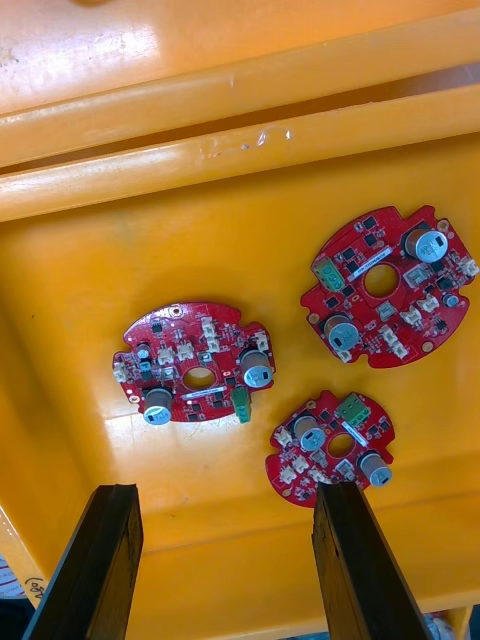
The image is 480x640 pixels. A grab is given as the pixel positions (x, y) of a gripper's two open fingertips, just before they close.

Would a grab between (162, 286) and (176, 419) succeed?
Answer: Yes

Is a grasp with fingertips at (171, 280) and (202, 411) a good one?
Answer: No

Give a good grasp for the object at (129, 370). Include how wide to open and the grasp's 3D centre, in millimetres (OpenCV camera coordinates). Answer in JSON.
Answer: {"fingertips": [[244, 288], [256, 416]], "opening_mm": 88, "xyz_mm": [12, 28, 232]}

